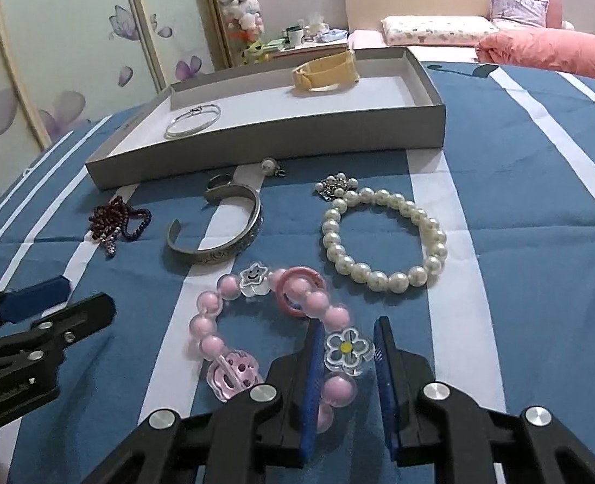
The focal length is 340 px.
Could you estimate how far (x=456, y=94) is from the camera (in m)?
0.295

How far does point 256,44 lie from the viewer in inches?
73.77

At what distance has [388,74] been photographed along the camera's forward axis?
352 millimetres

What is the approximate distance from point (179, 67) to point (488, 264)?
190.2 centimetres

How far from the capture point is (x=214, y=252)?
186 millimetres

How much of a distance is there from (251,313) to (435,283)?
0.089 meters

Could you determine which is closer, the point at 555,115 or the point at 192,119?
the point at 555,115

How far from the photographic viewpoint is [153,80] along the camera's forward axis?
1422 millimetres

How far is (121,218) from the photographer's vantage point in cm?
24.4

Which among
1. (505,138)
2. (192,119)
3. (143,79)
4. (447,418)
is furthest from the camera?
(143,79)

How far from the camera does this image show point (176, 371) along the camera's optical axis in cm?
14.4

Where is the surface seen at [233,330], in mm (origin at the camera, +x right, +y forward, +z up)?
(-31, 154, -41)

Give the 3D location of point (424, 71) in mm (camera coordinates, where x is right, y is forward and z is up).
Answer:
(112, 265, 159)

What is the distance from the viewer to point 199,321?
0.482 ft

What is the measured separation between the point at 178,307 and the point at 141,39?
1655 millimetres

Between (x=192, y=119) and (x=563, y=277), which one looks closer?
(x=563, y=277)

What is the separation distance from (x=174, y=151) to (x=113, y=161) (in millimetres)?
71

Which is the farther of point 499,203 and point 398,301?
point 499,203

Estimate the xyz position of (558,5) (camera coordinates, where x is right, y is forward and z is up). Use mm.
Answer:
(1619, 1265, 1597)

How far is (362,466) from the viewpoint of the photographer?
0.099 m

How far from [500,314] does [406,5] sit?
2195 millimetres

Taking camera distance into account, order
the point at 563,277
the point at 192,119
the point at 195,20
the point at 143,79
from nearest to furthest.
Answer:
the point at 563,277
the point at 192,119
the point at 143,79
the point at 195,20

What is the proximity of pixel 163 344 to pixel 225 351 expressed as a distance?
0.042m
